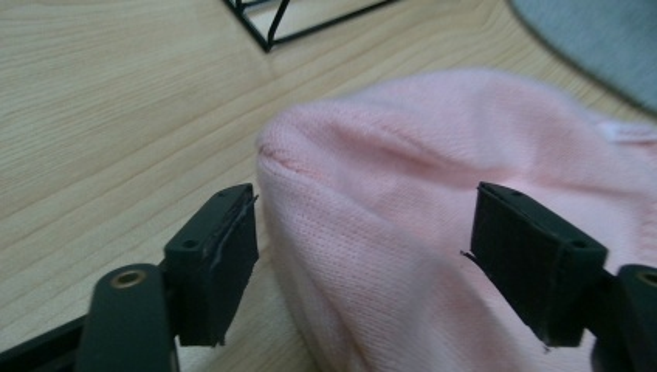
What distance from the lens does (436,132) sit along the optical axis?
123 mm

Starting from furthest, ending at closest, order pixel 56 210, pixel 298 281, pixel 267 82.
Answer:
pixel 267 82, pixel 56 210, pixel 298 281

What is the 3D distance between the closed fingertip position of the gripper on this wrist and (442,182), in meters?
0.05

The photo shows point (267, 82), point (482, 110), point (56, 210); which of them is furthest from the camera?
point (267, 82)

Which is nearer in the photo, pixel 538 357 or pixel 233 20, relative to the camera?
pixel 538 357

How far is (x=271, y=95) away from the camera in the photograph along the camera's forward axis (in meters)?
0.17

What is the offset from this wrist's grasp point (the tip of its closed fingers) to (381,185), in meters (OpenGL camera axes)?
(0.010, 0.007, -0.015)

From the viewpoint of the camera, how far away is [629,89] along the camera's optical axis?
21.4cm

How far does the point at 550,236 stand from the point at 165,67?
17.2 cm

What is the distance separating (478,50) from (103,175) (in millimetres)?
216

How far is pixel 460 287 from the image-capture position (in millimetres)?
103

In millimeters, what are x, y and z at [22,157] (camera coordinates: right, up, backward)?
(-122, 11, -133)

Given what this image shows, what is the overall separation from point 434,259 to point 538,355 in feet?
0.17

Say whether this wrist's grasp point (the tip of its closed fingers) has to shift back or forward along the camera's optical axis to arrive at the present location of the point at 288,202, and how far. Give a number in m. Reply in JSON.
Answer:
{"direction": "back", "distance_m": 0.022}

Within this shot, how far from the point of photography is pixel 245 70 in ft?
0.56

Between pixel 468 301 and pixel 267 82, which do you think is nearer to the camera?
pixel 468 301

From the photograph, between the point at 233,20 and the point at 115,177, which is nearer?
the point at 115,177

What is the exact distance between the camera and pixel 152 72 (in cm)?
16.1

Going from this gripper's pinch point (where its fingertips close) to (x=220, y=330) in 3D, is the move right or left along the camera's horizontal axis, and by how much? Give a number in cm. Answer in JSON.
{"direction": "left", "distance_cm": 3.4}

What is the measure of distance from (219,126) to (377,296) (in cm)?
10.8

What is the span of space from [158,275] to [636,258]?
20.2 centimetres

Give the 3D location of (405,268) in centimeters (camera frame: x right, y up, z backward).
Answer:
(2.1, -2.2, -8.9)

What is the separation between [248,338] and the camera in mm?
118

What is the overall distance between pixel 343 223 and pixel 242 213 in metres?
0.03

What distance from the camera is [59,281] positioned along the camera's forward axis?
11.7 centimetres

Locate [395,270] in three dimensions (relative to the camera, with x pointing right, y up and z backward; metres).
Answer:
(0.018, -0.022, -0.088)

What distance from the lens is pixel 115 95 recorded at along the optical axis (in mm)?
152
